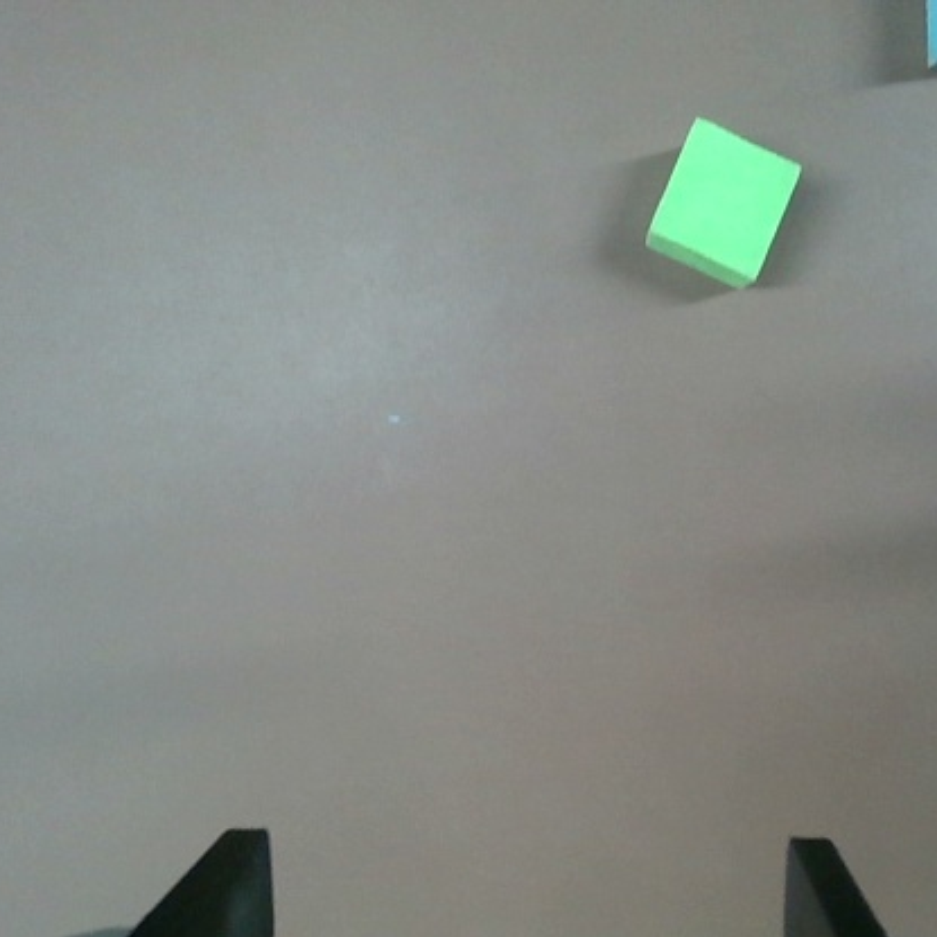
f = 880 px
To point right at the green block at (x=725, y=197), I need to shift 8.1 cm right and 21.6 cm up.
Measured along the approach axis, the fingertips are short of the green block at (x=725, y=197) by 29.8 cm.
